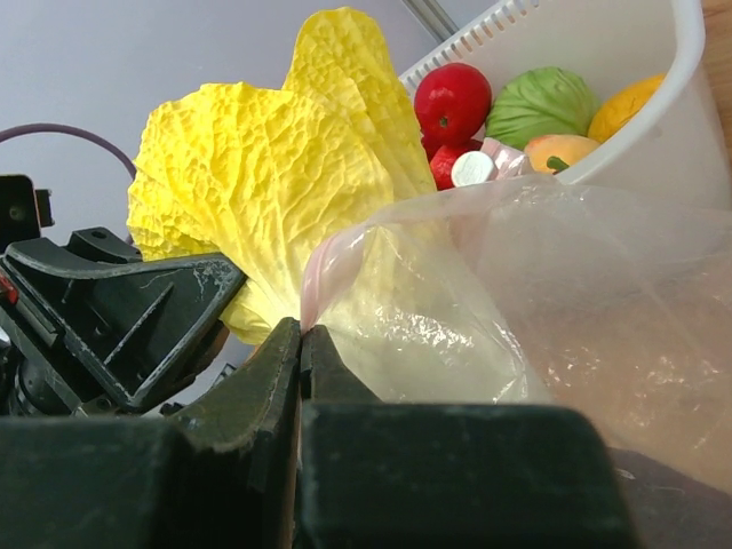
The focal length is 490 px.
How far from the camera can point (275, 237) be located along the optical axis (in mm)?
173

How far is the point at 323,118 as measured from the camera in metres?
0.176

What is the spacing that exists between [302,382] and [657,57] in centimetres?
44.6

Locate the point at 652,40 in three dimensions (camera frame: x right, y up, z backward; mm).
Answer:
(228, 187, -410)

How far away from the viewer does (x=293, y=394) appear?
0.321 feet

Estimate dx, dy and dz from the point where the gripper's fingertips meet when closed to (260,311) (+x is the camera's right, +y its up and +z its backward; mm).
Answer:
(-24, 2, -46)

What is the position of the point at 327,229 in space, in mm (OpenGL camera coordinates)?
(-14, 16, -171)

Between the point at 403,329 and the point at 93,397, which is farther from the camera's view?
the point at 93,397

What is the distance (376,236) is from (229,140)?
0.071m

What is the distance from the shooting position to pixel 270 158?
6.91 inches

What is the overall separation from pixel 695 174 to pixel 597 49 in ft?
0.682

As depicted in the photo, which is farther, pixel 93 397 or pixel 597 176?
pixel 597 176

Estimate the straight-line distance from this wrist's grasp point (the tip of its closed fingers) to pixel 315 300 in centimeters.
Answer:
1.0

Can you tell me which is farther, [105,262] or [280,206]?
[105,262]

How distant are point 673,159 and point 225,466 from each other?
1.019 feet

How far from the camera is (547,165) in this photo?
40.6cm

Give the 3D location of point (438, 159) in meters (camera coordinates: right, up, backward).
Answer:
(0.076, 0.123, -0.531)

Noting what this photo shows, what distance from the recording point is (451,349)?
15.1 cm

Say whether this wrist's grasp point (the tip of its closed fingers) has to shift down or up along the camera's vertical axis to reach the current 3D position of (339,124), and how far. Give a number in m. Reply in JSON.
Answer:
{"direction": "up", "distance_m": 0.071}

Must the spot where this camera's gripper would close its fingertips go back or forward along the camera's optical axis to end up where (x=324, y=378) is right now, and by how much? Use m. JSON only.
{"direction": "back", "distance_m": 0.052}

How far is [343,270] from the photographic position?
0.507 ft

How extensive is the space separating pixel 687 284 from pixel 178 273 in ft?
0.892

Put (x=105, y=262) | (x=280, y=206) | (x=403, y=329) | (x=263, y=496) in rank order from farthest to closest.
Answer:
(x=105, y=262) → (x=280, y=206) → (x=403, y=329) → (x=263, y=496)

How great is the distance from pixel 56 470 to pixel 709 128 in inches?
14.29

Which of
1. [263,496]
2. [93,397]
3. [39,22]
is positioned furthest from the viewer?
[39,22]

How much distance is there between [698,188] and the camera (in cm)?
31.0

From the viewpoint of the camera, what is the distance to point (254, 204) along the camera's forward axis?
0.176m
